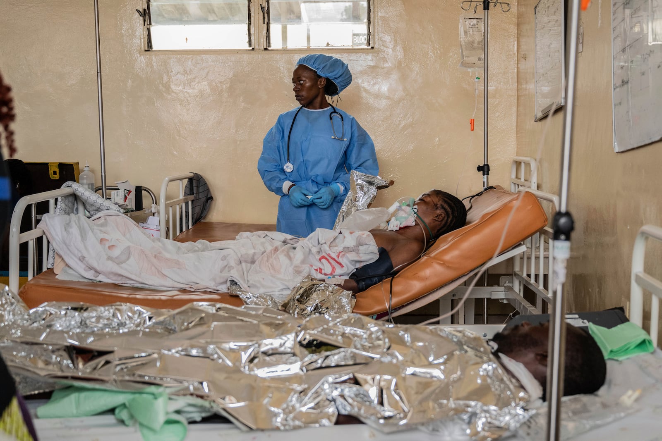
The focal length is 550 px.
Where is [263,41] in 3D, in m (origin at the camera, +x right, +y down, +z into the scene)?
(-0.47, -1.24, 3.79)

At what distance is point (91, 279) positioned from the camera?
2348 mm

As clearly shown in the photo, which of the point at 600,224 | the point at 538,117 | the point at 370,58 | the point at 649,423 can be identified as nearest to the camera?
the point at 649,423

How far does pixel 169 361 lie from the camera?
118 centimetres

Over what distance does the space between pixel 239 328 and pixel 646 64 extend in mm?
1475

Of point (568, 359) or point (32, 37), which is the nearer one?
point (568, 359)

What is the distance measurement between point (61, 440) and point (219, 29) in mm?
3262

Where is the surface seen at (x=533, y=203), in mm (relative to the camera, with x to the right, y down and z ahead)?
(787, -66, 2131)

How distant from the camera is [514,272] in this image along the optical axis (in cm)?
270

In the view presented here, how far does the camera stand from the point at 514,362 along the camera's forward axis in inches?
50.3

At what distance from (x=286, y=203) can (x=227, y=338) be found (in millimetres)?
1936

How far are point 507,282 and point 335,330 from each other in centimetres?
173

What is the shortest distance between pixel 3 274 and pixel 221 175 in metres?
1.51

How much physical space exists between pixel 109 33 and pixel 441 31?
230cm

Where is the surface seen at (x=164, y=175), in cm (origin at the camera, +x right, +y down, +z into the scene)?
(-120, -33, 394)

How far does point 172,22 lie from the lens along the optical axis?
152 inches

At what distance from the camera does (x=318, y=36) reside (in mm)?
3797

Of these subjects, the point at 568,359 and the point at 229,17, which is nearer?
the point at 568,359

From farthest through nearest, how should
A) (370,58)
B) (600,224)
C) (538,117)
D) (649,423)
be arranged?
1. (370,58)
2. (538,117)
3. (600,224)
4. (649,423)

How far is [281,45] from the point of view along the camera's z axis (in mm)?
3803

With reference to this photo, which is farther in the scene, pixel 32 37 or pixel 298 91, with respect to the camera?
pixel 32 37

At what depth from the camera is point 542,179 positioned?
119 inches

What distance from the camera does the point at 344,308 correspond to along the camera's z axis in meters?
2.04
